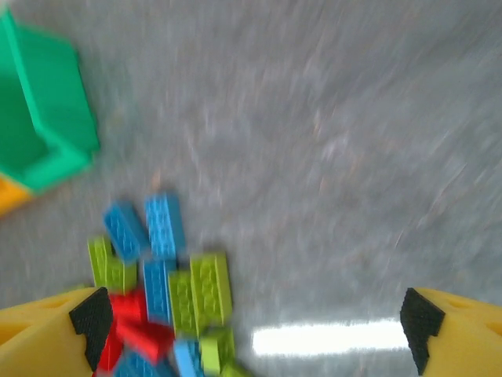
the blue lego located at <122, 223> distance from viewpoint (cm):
35.4
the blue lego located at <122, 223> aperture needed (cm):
3.9
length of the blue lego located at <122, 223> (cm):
6.9
